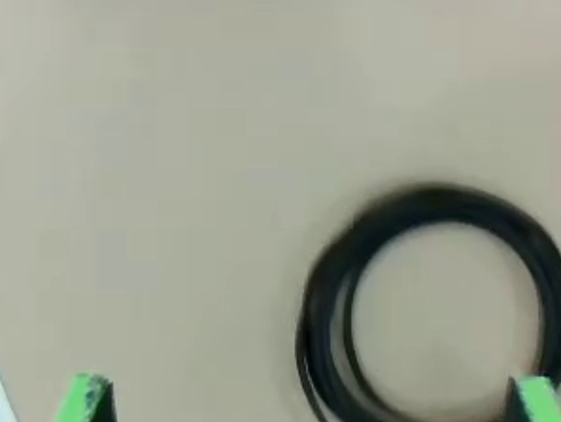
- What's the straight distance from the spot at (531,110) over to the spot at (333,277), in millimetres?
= 143
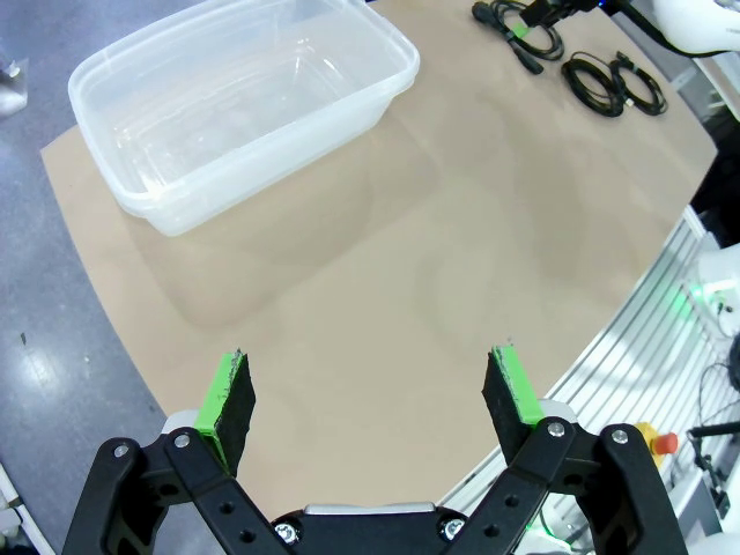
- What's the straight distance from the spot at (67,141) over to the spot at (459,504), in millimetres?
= 714
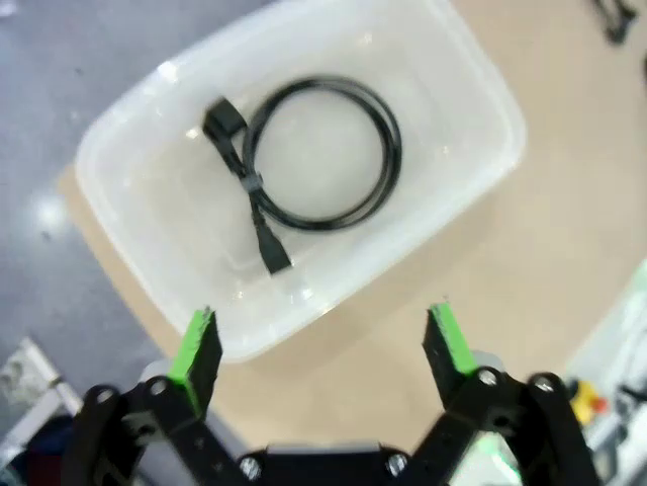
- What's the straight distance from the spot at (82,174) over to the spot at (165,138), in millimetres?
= 98
